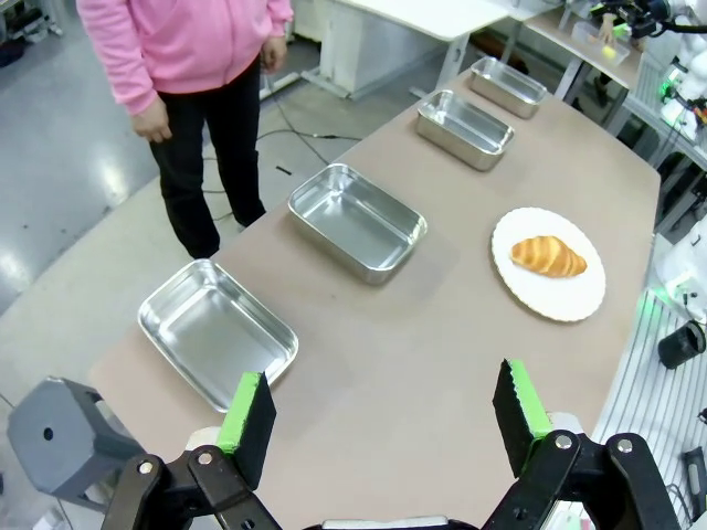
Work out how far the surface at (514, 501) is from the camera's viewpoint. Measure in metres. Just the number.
0.071

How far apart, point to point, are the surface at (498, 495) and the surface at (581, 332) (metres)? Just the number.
0.294

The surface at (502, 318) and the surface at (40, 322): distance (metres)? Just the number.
1.764

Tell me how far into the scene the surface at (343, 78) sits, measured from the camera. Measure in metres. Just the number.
2.151

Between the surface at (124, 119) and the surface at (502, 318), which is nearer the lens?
surface at (502, 318)

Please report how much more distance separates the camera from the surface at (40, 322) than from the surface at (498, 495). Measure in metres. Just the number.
0.918

